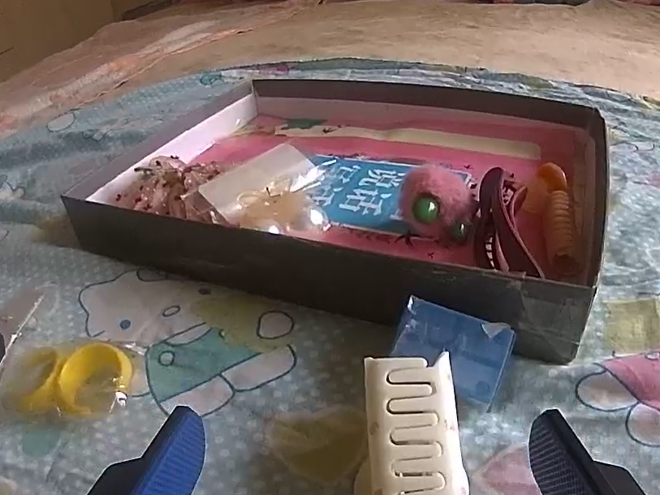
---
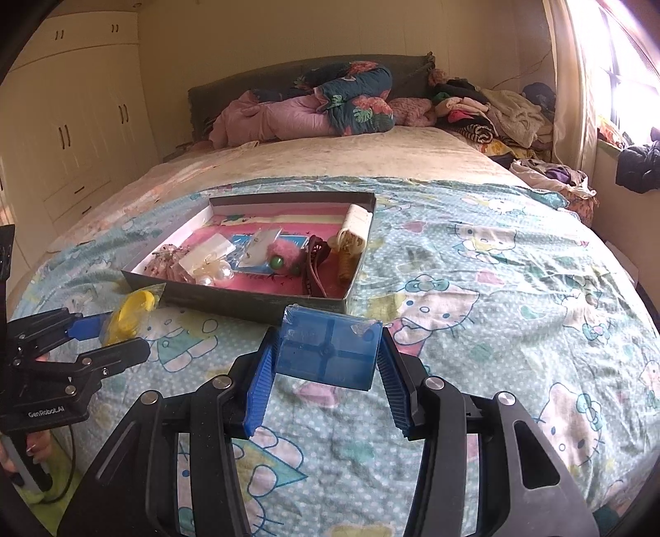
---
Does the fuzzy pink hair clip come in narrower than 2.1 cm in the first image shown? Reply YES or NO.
NO
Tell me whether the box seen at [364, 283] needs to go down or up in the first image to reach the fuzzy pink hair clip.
up
